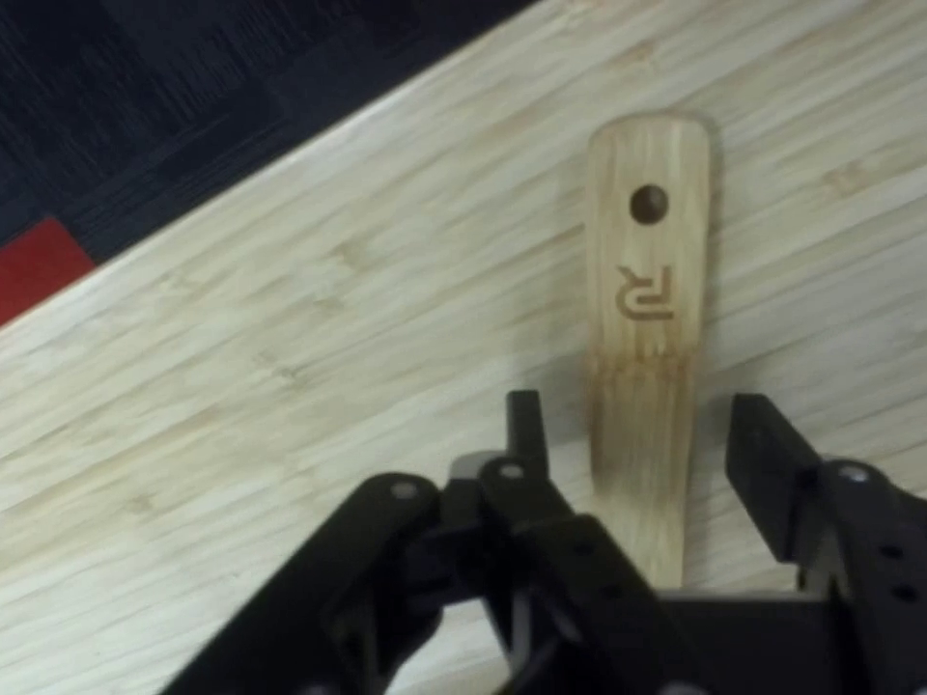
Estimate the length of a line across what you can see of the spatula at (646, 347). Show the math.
True size ~ 2.4 cm
Edges: (587, 346), (700, 349)
Size in pixels = sqrt((700 - 587)**2 + (349 - 346)**2) = 113 px
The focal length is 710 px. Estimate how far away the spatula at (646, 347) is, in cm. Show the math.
Depth = focal length * true size / size in pixels = 710 * 2.4 / 113 = 15.1 cm
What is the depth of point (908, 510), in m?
0.120
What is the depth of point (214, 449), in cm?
19.2
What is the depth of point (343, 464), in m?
0.193
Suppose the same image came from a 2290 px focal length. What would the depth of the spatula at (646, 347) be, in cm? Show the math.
Depth = focal length * true size / size in pixels = 2290 * 2.4 / 113 = 48.6 cm
